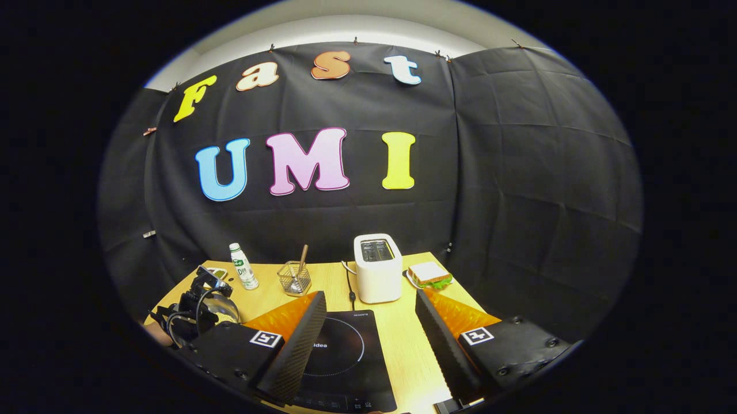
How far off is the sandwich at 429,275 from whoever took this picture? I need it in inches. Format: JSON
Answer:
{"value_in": 21.2}
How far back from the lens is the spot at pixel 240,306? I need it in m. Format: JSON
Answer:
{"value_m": 0.431}
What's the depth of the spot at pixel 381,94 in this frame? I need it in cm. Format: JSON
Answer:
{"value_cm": 83.7}
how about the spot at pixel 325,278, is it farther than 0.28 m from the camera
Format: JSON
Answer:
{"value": true}
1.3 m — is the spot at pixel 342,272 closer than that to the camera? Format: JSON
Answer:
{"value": true}
